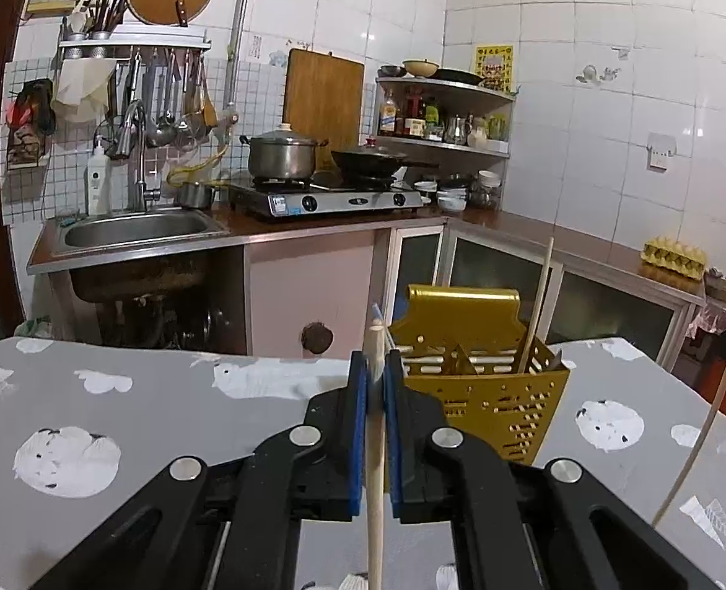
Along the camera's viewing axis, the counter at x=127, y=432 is 311 millimetres out.
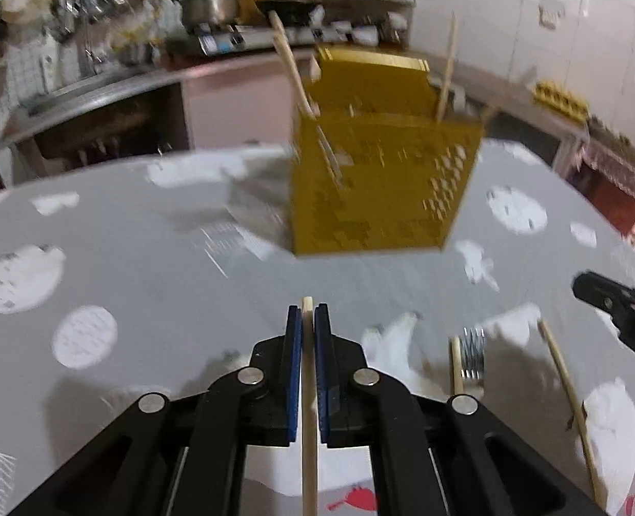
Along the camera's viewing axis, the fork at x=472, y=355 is 218 millimetres out.
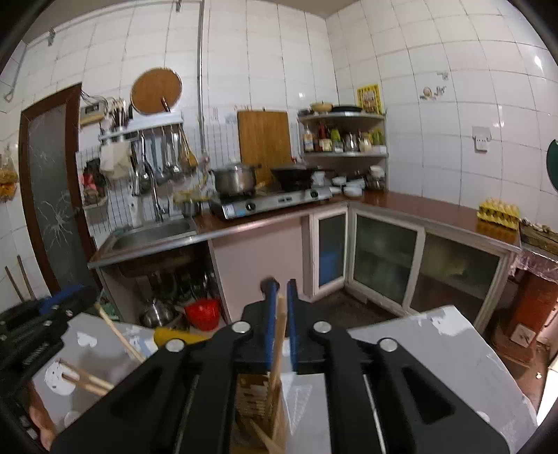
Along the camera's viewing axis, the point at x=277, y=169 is 1327 millimetres out.
